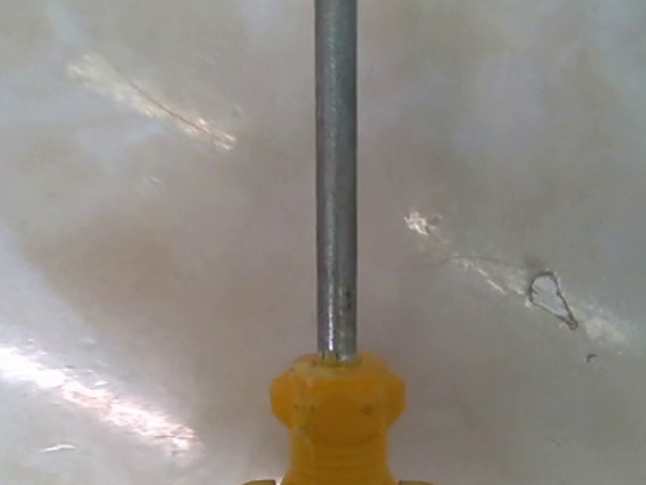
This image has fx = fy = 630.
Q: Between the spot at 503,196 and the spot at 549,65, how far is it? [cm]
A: 2.3 centimetres
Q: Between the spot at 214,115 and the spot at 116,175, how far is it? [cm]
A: 2.0 centimetres
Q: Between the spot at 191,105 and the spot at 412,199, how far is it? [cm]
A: 4.2 centimetres
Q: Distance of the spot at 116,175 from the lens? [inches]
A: 4.4 inches
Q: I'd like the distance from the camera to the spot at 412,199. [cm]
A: 11.2 centimetres
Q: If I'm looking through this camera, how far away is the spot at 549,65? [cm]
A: 10.9 centimetres
